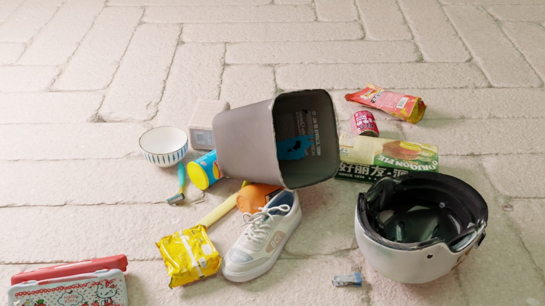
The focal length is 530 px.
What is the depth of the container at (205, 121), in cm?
135.3
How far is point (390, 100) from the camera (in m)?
1.446
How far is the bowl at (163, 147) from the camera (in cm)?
128.7
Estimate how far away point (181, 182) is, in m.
1.208
